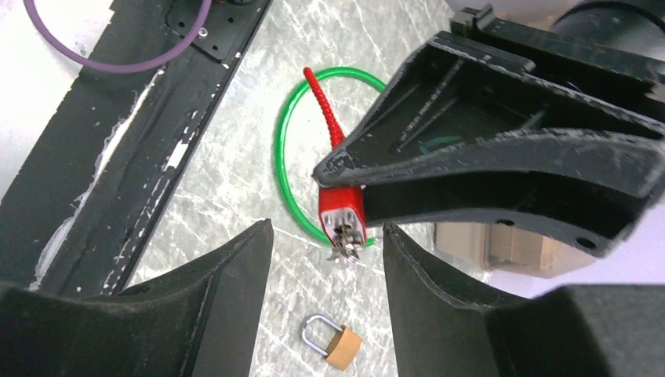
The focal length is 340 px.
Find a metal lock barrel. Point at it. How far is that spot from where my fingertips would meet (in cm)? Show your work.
Where the fingertips would meet: at (325, 229), depth ~ 14.9 cm
Metal lock barrel: at (340, 351), depth ~ 52.2 cm
Forward = object depth - fingertip depth = 52.2 - 14.9 = 37.3 cm
Right of the fingertips ~ 0.9 cm
Down from the fingertips ~ 23.4 cm
Total distance = sqrt(forward**2 + right**2 + down**2) = sqrt(37.3**2 + 0.9**2 + 23.4**2) = 44.0 cm
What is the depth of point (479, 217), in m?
0.164
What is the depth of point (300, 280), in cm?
48.9
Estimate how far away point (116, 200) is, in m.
0.351
